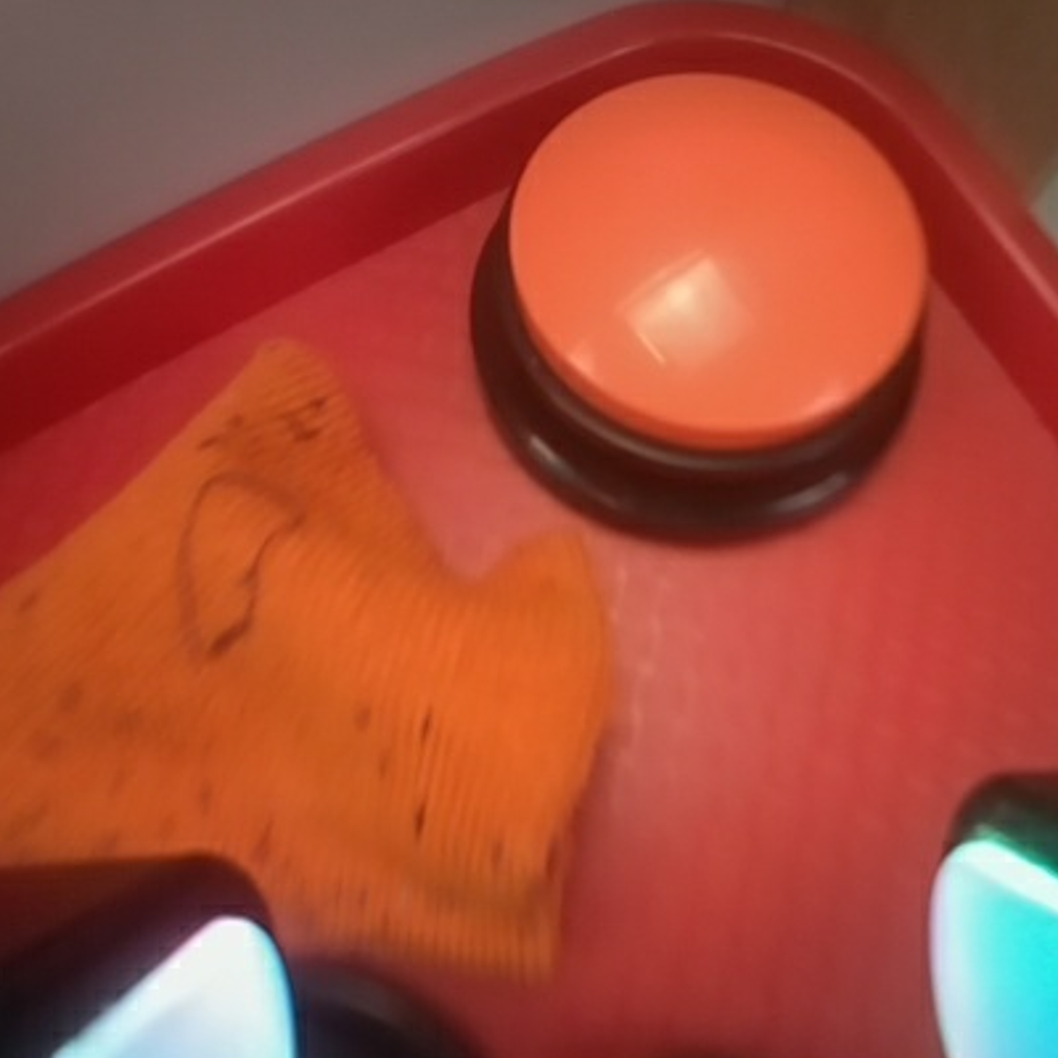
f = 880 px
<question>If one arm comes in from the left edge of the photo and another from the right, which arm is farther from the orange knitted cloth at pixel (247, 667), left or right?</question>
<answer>right</answer>
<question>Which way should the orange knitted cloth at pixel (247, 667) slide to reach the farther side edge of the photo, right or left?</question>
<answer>right</answer>
